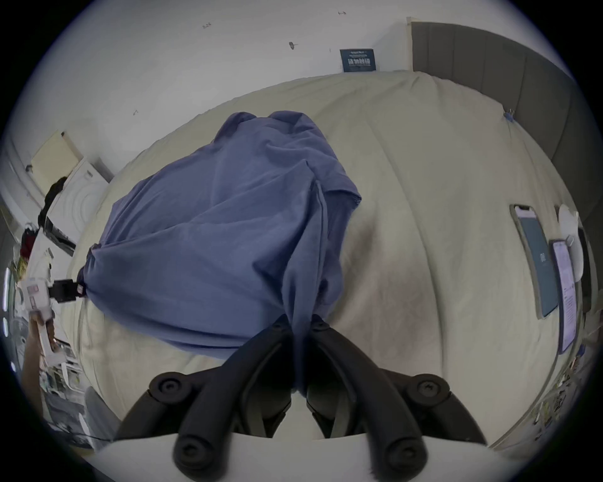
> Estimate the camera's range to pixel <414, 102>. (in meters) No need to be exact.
0.24 m
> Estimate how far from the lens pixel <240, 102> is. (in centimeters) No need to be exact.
51 cm
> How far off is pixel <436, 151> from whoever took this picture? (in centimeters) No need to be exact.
17 cm
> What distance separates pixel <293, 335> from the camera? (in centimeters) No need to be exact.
9 cm
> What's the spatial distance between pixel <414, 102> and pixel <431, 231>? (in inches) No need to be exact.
13 in
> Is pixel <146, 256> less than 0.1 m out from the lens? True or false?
false
